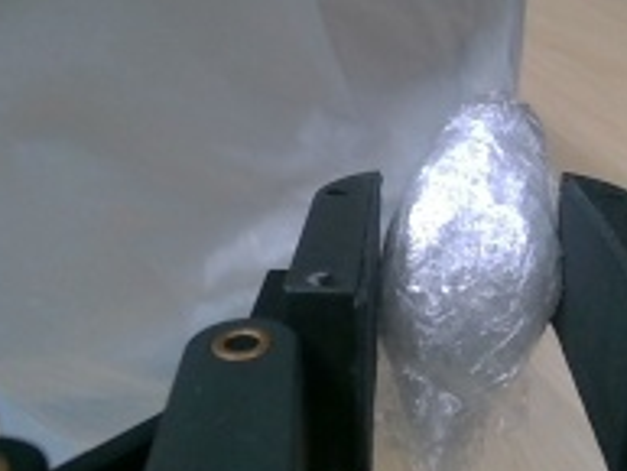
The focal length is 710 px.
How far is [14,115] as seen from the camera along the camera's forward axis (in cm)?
14.4

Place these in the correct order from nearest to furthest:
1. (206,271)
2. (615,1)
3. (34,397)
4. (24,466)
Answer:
(24,466) → (206,271) → (34,397) → (615,1)

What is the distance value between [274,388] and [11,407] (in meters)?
0.287

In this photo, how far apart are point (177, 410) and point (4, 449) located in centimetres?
1.4

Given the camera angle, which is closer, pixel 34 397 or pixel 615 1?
pixel 34 397

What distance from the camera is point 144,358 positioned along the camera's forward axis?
0.204 meters

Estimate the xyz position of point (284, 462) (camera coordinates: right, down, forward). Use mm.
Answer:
(-2, 18, 57)

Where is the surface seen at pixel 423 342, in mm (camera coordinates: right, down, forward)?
(13, 13, 85)

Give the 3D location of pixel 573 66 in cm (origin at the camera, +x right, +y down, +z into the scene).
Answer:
(17.8, -11.5, 45.9)

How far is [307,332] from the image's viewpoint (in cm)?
7.6

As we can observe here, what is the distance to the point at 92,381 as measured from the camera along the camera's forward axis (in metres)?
0.208

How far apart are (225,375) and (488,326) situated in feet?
0.109

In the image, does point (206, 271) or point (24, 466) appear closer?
point (24, 466)

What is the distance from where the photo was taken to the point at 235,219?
18.4 cm

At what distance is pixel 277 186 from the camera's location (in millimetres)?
182

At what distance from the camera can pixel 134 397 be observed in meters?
0.216

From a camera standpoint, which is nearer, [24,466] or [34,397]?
[24,466]

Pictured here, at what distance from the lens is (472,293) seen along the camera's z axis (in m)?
0.084

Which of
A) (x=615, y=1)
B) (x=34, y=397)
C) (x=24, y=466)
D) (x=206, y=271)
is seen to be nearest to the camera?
(x=24, y=466)

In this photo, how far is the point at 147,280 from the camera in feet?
0.612

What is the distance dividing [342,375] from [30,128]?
0.097m

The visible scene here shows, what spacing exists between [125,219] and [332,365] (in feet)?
0.351

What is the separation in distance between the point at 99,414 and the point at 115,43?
0.132 metres
